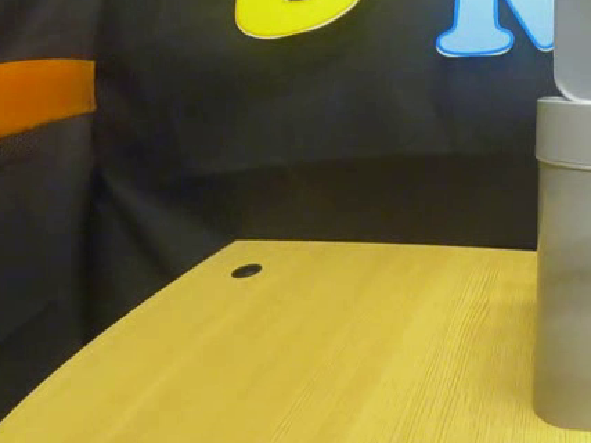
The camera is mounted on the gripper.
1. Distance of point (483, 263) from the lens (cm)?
63.0 centimetres from the camera.
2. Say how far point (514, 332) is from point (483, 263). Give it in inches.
Close to 8.5 inches.
